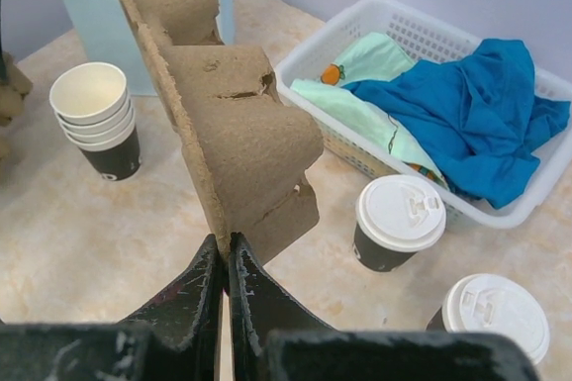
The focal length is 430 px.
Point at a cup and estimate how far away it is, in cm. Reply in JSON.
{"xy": [400, 211], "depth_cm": 44.3}
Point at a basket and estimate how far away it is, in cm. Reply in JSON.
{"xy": [431, 41], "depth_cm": 63.8}
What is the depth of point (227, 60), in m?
0.161
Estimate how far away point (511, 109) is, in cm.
54.3
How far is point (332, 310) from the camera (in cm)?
50.8
